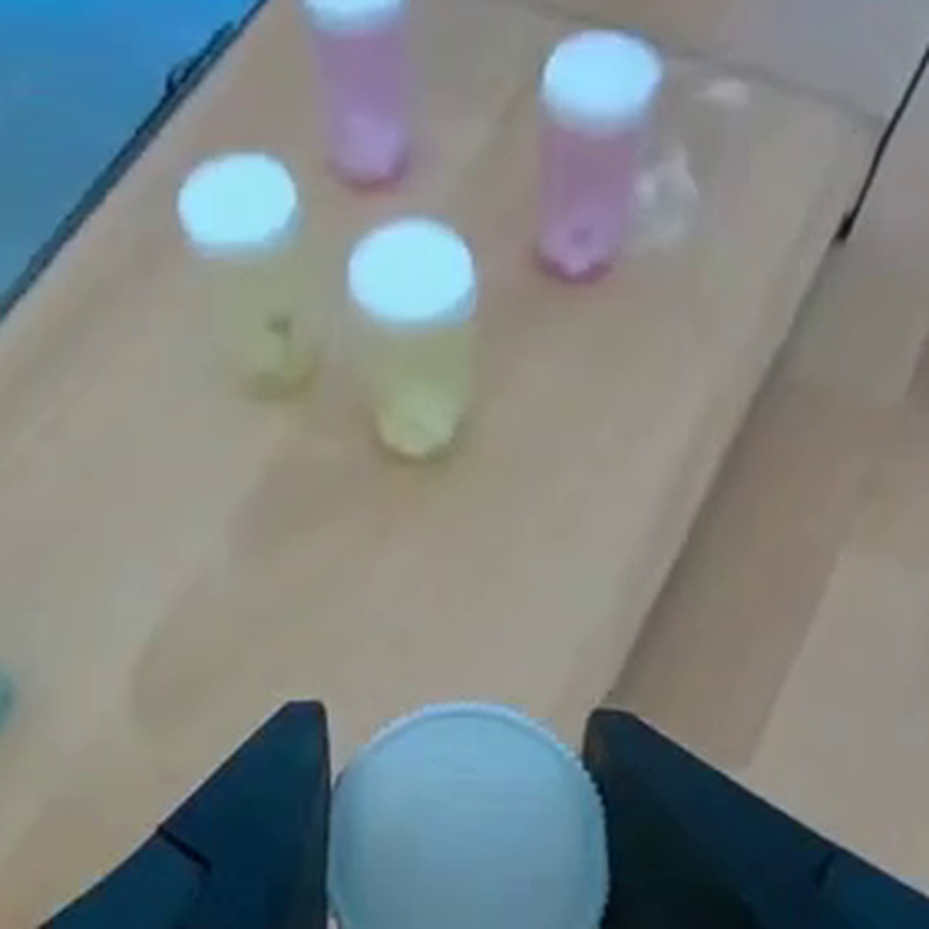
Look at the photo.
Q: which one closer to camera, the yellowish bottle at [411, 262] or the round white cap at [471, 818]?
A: the round white cap
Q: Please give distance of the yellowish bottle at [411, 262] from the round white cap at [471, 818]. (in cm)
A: about 16 centimeters
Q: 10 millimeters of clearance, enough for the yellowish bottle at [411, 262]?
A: no
